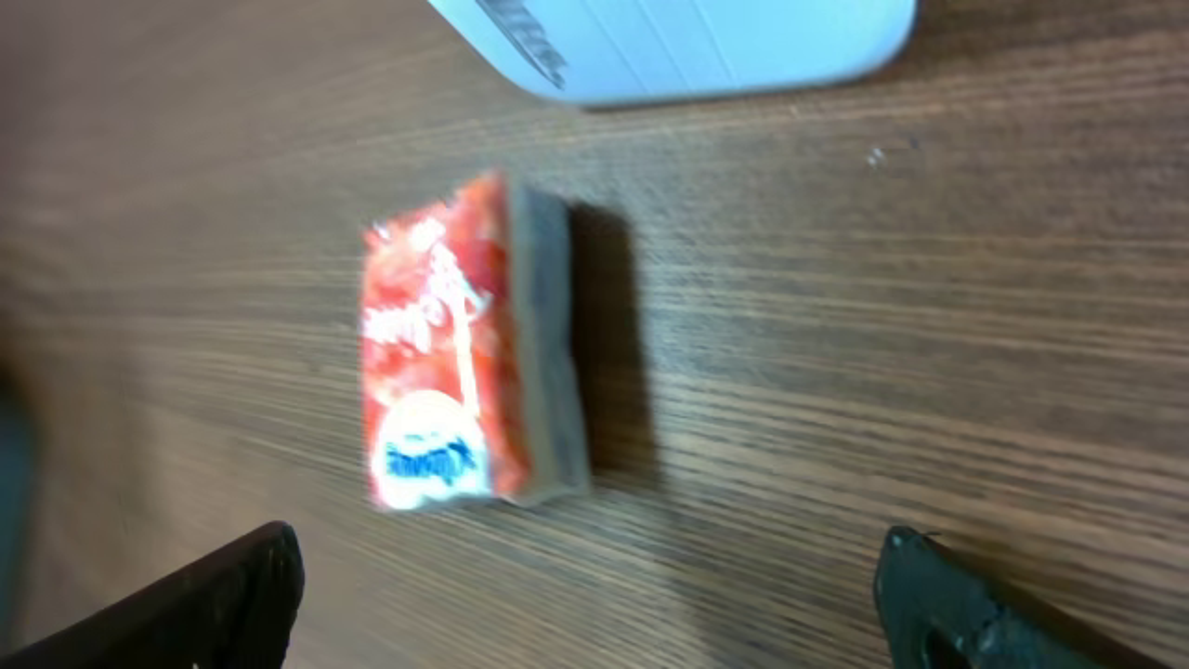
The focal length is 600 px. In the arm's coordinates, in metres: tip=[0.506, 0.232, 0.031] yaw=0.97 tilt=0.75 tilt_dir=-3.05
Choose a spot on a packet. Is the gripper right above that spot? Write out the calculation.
Packet: pixel (472, 409)
Going straight down, the gripper lands at: (685, 516)
Gap right in the picture: about -0.031 m
Gap up in the picture: about 0.022 m
Picture right, in the arm's axes = (cos(yaw), sin(yaw)) = (cos(0.97), sin(0.97)) = (0.565, 0.825)
Picture up, in the arm's axes = (-sin(yaw), cos(yaw)) = (-0.825, 0.565)
Move = gap right * picture right + gap up * picture up = -0.031 * (0.565, 0.825) + 0.022 * (-0.825, 0.565) = (-0.036, -0.013) m
Goal = tip + move = (0.506, 0.232) + (-0.036, -0.013) = (0.470, 0.219) m
Distance to move = sqrt((-0.036)^2 + (-0.013)^2) = 0.038 m
Lined up (within 0.02 m)? 0.038 >= 0.02, so no
